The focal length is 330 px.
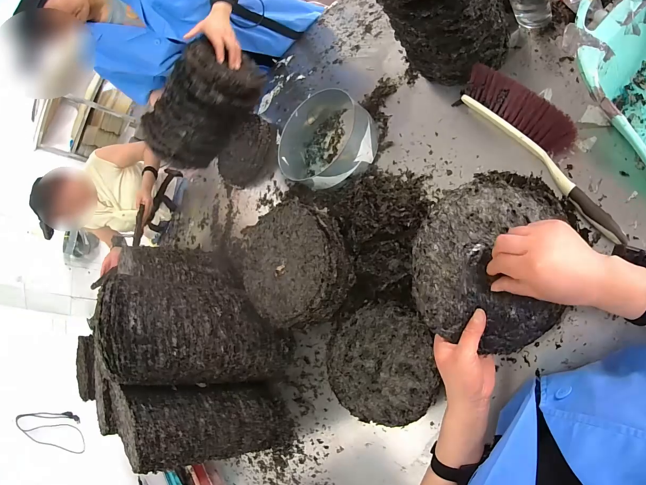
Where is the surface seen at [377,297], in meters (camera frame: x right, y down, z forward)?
(0.091, 0.095, 0.555)

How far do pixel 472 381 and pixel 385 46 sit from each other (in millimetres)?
720

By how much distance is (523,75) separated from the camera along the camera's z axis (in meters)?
0.446

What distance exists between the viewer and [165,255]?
0.735 metres

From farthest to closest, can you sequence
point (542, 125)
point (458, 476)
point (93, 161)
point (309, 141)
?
point (93, 161)
point (309, 141)
point (542, 125)
point (458, 476)

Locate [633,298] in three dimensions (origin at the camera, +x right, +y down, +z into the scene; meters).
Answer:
(0.285, 0.056, 0.201)

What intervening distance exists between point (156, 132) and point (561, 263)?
2.548 ft

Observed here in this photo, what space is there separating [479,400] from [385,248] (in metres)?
0.310

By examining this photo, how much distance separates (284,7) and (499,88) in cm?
74.5

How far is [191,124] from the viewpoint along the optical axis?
0.655 meters

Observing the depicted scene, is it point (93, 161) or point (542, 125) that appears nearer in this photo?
point (542, 125)

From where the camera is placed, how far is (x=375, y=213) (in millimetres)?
554

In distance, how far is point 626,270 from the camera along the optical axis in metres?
0.210

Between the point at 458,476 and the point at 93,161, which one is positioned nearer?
the point at 458,476

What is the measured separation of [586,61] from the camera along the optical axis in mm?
257

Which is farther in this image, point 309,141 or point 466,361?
point 309,141

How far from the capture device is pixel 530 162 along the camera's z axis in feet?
1.376

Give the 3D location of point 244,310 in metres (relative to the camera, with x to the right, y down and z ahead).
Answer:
(-0.161, 0.134, 0.644)

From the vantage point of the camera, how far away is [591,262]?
22.6 cm

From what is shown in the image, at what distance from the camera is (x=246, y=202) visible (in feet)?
2.974

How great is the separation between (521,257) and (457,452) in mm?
233

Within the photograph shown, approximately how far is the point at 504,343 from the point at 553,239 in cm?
13.9

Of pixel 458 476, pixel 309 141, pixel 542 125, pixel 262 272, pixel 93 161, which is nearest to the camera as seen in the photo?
pixel 458 476
